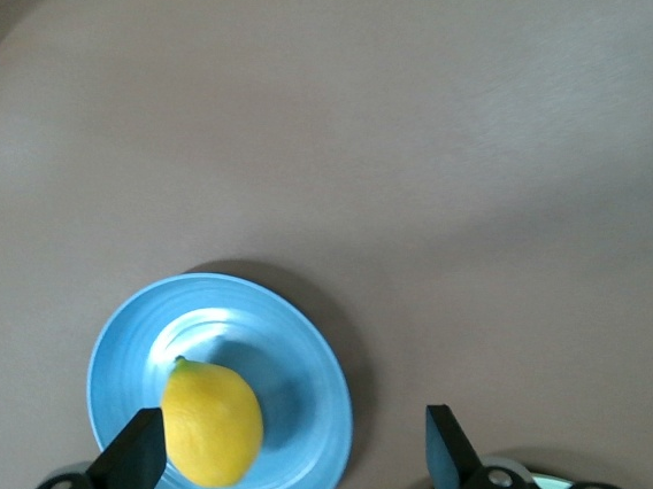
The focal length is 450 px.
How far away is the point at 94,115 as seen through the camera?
327 millimetres

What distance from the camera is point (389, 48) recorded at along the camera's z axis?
28.4cm

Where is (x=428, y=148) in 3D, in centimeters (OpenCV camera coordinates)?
(6.5, -6.2, 28.7)

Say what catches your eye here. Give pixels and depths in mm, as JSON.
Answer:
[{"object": "blue plate", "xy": [330, 377], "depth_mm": 303}, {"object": "lemon", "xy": [212, 424], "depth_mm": 270}]

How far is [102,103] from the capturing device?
0.33 metres

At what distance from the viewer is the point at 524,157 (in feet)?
0.91

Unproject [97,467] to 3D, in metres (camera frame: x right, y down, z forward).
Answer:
(-0.059, 0.058, 0.113)

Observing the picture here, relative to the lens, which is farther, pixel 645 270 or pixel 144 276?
pixel 144 276

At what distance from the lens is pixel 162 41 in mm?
310

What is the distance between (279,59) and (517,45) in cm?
15.0

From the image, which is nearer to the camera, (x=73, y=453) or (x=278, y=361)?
(x=278, y=361)

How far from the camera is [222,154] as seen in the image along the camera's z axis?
31.2 centimetres

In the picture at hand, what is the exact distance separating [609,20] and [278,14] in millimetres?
201

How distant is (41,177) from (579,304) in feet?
1.30

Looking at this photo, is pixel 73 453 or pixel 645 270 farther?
pixel 73 453

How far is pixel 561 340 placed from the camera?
28.6 centimetres

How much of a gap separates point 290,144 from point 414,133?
83mm

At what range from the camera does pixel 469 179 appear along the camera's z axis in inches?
11.21
